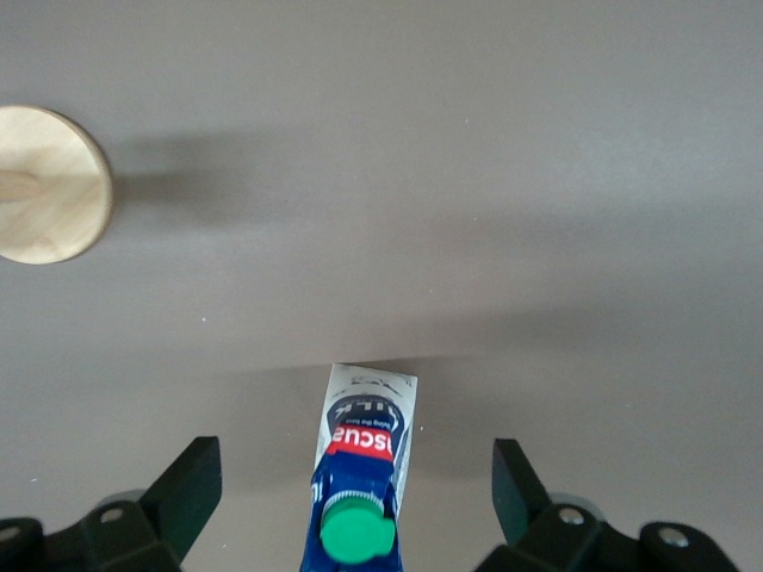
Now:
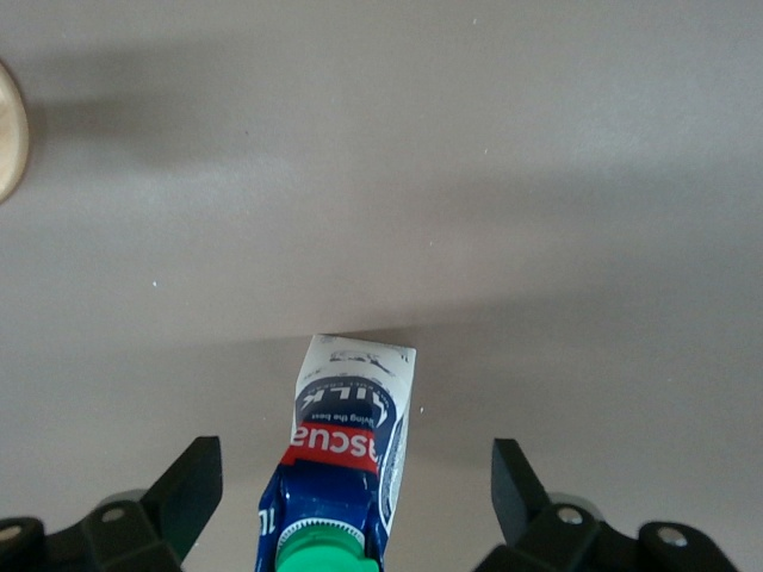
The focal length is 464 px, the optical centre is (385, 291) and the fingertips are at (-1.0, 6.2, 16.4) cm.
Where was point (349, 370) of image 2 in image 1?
[368, 390]
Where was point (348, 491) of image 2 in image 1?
[374, 473]
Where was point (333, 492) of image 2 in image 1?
[363, 473]
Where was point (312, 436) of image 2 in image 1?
[347, 434]
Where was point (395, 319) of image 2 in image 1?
[401, 352]
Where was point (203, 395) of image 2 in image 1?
[238, 413]
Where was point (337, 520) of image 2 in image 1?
[366, 492]
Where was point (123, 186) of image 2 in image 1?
[183, 240]
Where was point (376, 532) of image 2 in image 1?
[392, 503]
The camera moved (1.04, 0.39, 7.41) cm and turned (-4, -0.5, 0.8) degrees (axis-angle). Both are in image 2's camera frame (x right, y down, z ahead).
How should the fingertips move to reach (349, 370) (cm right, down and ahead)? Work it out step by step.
Same point in image 1: (368, 390)
Lens distortion: small
Corrected for the turn = (368, 390) rotated by (4, 0.5, -0.8) degrees = (373, 357)
Shift in x = 373 - 349 = 24 px
Pixels from centre = 373 - 385 = -12 px
Depth = (focal length * move right - pixels from centre * move ahead) / shift = (464 * 1.04 - (-12) * 7.41) / 24 = (482.56 - (-88.92)) / 24 = 571.48 / 24 = 23.8 cm
Right of the camera = (x - centre x) * depth / focal length = (349 - 385) * 23.8 / 464 = -1.8 cm
Down from the camera = (y - centre y) * depth / focal length = (370 - 291) * 23.8 / 464 = 4.1 cm
Offset = (right, down, depth) - fingertips = (-1.8, 4.1, 23.8) - (-1.0, 6.2, 16.4) = (-0.8, -2.1, 7.4) cm
If I closed now, would that point be between the fingertips? no
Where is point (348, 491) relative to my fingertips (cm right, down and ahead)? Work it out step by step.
Same point in image 1: (374, 473)
Lens distortion: small
Corrected for the turn = (374, 473) rotated by (4, 0.5, -0.8) degrees = (381, 437)
Shift in y = 437 - 491 = -54 px
Pixels from centre = 437 - 291 = 146 px
Depth = (focal length * move down - pixels from centre * move ahead) / shift = (464 * 0.39 - 146 * 7.41) / (-54) = (180.96 - 1081.86) / (-54) = -900.9 / (-54) = 16.7 cm
Right of the camera = (x - centre x) * depth / focal length = (348 - 385) * 16.7 / 464 = -1.3 cm
Down from the camera = (y - centre y) * depth / focal length = (491 - 291) * 16.7 / 464 = 7.2 cm
Offset = (right, down, depth) - fingertips = (-1.3, 7.2, 16.7) - (-1.0, 6.2, 16.4) = (-0.3, 1.0, 0.3) cm
If I closed now, would that point be between the fingertips? yes
